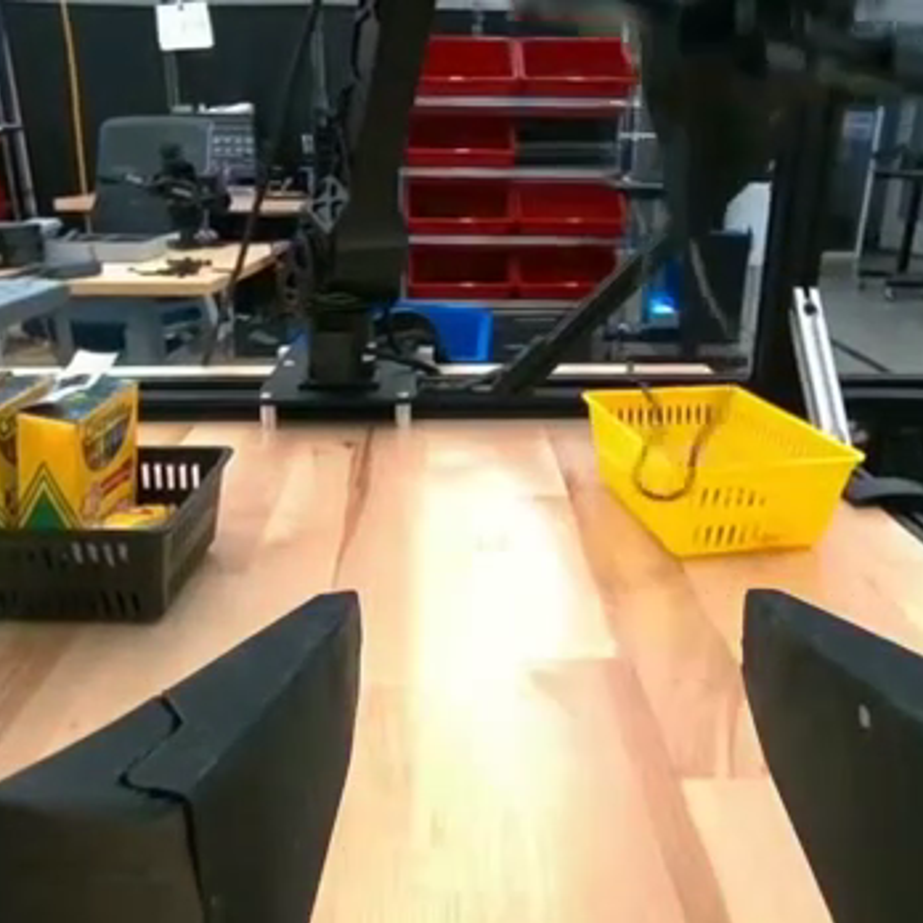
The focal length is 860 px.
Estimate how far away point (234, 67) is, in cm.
390.3
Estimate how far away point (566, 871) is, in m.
0.27
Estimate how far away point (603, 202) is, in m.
3.84
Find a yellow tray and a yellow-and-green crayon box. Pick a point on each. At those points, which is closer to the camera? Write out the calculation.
Yellow tray: pixel (757, 494), depth ~ 46.0 cm
Yellow-and-green crayon box: pixel (80, 425), depth ~ 37.6 cm
Depths: 37.6 < 46.0
Closer: yellow-and-green crayon box
